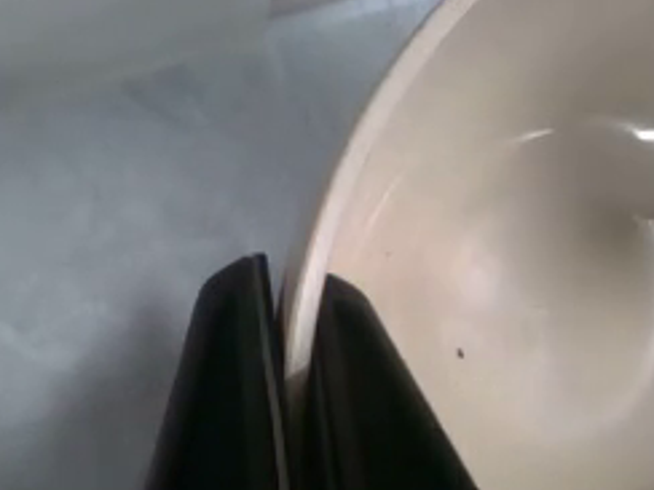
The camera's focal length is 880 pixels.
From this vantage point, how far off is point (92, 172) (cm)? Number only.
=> 67.1
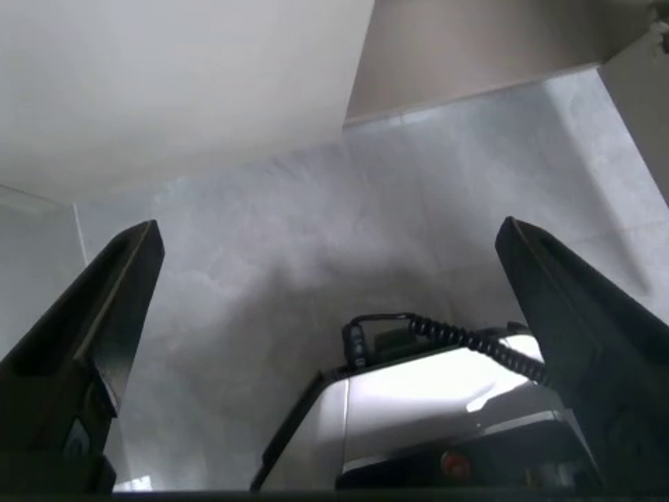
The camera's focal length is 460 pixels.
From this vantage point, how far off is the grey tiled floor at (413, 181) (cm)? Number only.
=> 73.8
